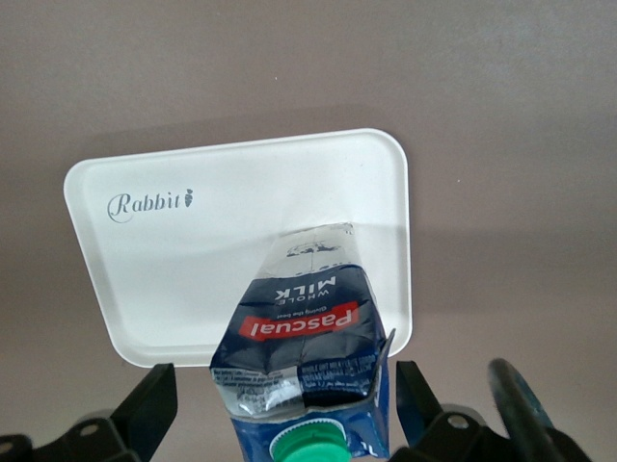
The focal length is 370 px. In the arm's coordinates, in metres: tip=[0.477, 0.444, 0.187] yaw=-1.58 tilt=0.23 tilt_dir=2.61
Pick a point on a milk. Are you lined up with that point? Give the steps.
Milk: at (304, 341)
Spot straight below the gripper: (286, 368)
Gap right in the picture: about 0.008 m
Gap up in the picture: about 0.013 m
Picture right, in the arm's axes = (cos(yaw), sin(yaw)) = (cos(-1.58), sin(-1.58)) = (-0.009, -1.000)
Picture up, in the arm's axes = (-sin(yaw), cos(yaw)) = (1.000, -0.009)
Move = gap right * picture right + gap up * picture up = 0.008 * (-0.009, -1.000) + 0.013 * (1.000, -0.009) = (0.013, -0.008) m
New position = tip + move = (0.477, 0.444) + (0.013, -0.008) = (0.490, 0.436) m
Distance to move = sqrt(0.013^2 + (-0.008)^2) = 0.015 m
Lined up (within 0.02 m)? 0.015 < 0.02, so yes
